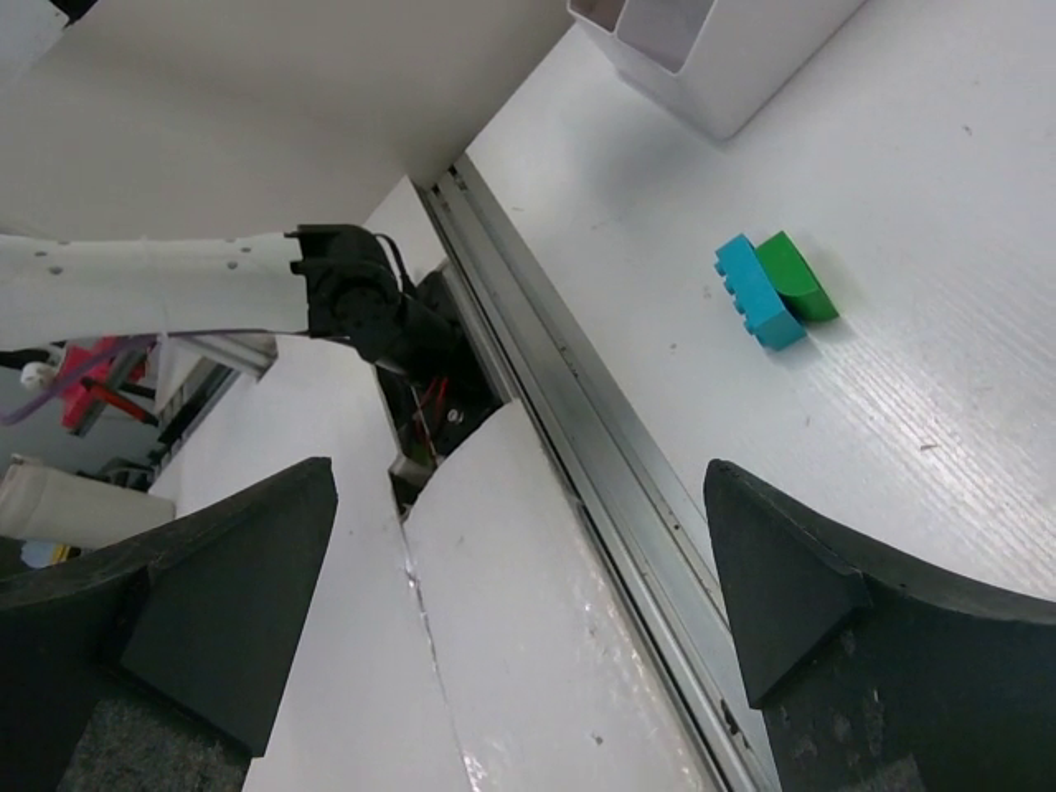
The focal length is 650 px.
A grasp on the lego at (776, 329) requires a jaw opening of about 22 mm.
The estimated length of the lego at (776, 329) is 70 mm.
